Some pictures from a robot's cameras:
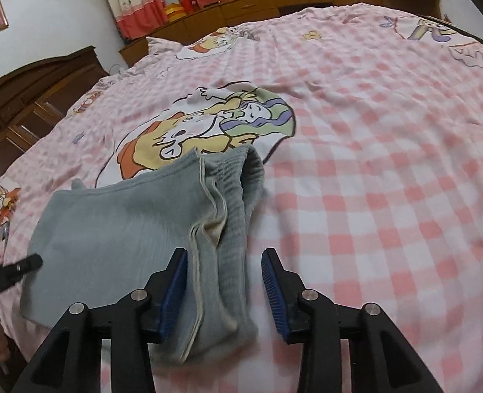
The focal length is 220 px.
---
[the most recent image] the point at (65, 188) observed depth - 34.4 cm
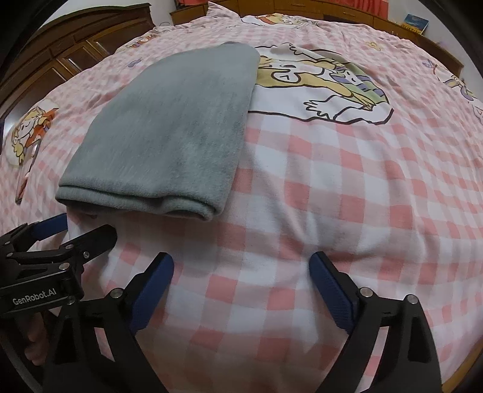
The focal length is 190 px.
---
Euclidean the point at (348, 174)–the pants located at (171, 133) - 10.9 cm
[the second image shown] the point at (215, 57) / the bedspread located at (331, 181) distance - 15.2 cm
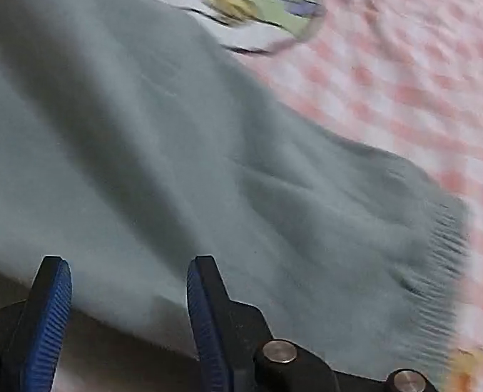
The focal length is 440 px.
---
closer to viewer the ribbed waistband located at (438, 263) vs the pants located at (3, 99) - The pants
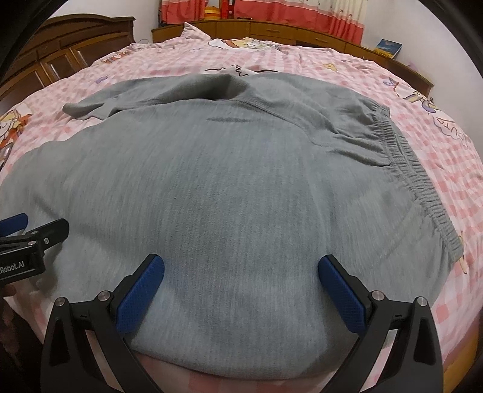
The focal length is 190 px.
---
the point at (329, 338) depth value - 7.5 cm
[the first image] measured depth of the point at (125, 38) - 170.5 cm
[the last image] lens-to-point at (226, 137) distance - 13.4 cm
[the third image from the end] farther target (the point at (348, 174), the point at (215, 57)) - The point at (215, 57)
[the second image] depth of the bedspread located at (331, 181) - 10.2 cm
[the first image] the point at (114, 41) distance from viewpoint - 160.5 cm
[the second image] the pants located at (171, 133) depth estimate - 9.5 cm
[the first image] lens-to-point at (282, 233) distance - 14.5 cm
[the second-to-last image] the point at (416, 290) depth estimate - 19.6 cm
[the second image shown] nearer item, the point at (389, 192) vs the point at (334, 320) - The point at (334, 320)
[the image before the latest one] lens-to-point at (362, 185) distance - 21.9 cm
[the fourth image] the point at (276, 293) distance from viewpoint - 9.0 cm
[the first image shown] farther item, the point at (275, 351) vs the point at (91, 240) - The point at (91, 240)
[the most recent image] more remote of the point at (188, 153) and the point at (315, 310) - The point at (188, 153)
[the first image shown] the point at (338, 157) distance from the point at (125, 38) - 271.9 cm
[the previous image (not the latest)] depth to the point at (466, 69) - 35.0 cm
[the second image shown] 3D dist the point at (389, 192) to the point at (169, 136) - 14.3 cm
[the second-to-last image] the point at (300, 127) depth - 22.6 cm
